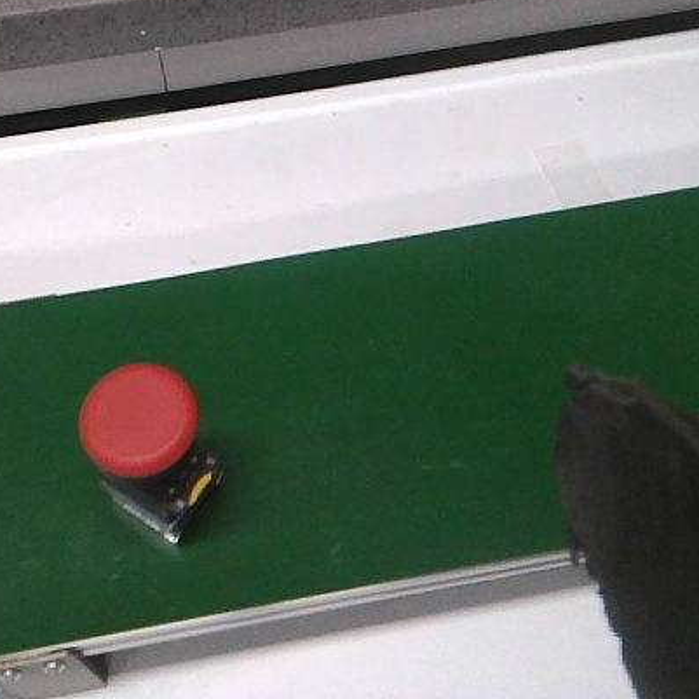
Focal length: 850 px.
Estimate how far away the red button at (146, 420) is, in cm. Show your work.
True size ≈ 4.0 cm
Edge pixels: (81, 420), (197, 420)
Size in the image = 197 − 81 = 116 px
Depth = focal length × true size / size in the image = 850 × 4.0 / 116 = 29.3 cm
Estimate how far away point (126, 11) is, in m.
0.466
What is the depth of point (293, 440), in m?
0.342
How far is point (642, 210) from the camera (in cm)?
39.8
